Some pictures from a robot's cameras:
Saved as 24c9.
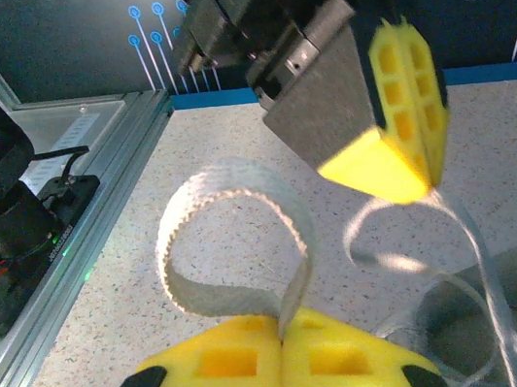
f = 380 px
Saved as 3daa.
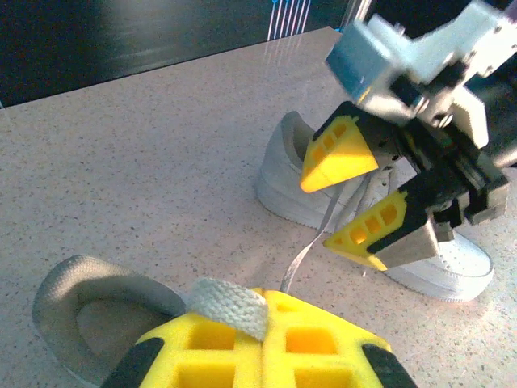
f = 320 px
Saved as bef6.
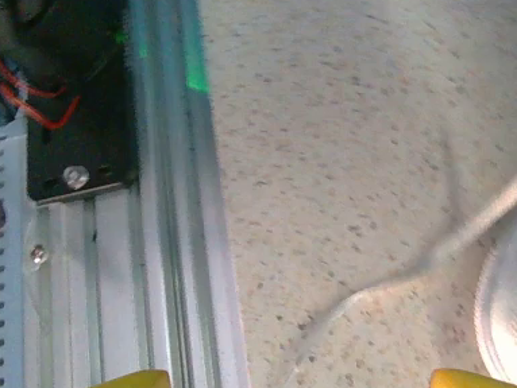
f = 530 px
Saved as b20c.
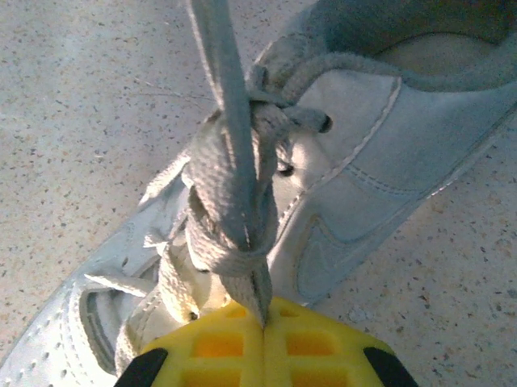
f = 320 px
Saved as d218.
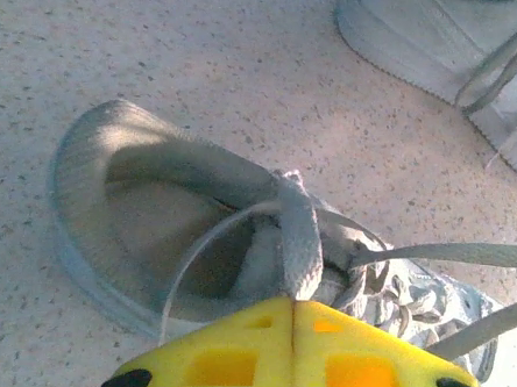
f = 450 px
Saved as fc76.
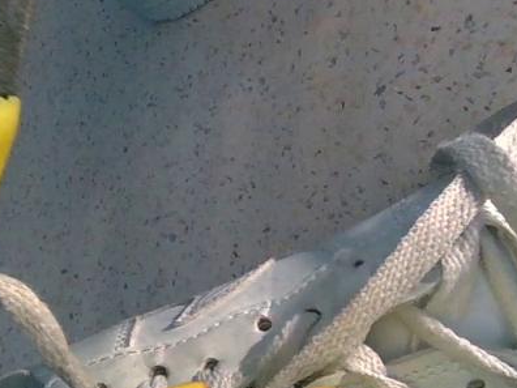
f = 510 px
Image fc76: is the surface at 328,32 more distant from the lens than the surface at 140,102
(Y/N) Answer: N
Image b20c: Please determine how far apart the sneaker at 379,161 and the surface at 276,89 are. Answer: My estimate is 0.030 m.
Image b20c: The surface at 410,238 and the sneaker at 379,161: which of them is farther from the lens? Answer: The surface at 410,238 is more distant.
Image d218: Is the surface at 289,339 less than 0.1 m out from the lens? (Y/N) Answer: Y
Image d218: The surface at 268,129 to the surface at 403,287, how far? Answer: I get 0.154 m.
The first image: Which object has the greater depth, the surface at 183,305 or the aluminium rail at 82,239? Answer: the aluminium rail at 82,239
